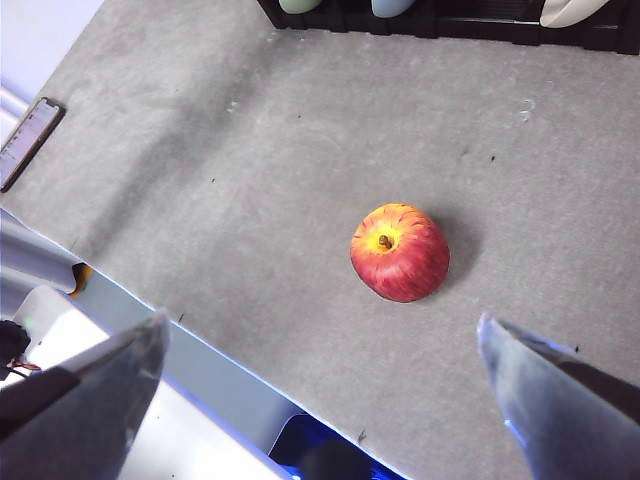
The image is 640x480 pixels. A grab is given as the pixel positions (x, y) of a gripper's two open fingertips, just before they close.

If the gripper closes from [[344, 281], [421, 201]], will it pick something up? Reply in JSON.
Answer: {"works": true}

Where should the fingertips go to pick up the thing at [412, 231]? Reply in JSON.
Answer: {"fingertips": [[355, 291], [449, 221]]}

